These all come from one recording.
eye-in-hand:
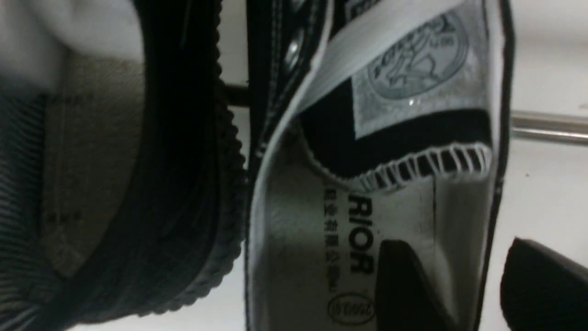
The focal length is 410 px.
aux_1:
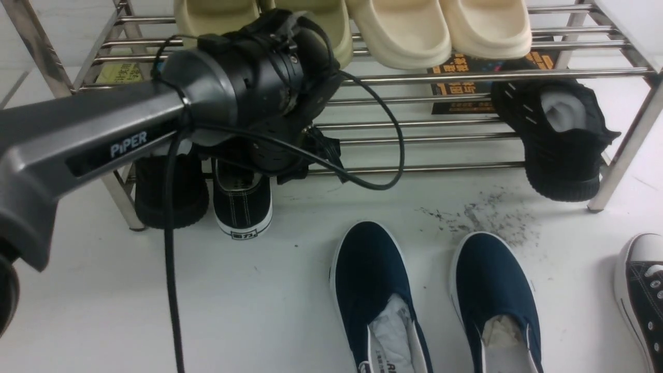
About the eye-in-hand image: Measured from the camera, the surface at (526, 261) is 4.1 inches away.
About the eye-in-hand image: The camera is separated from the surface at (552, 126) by 9.3 inches.
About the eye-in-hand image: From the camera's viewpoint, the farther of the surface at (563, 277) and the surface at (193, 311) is the surface at (193, 311).
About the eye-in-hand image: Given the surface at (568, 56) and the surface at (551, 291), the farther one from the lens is the surface at (568, 56).
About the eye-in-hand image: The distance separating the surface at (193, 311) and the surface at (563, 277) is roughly 8.1 inches.
